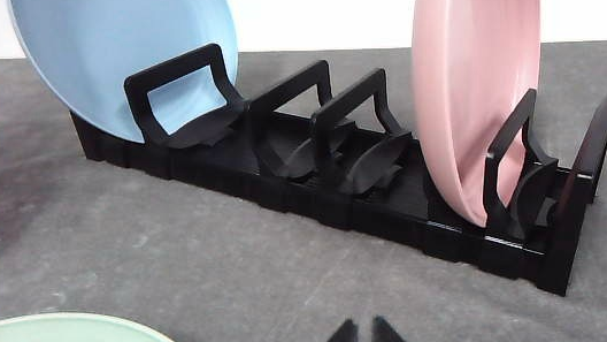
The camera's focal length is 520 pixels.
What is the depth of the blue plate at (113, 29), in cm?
44.6
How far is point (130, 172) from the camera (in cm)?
43.2
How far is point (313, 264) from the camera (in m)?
0.327
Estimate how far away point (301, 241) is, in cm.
34.7
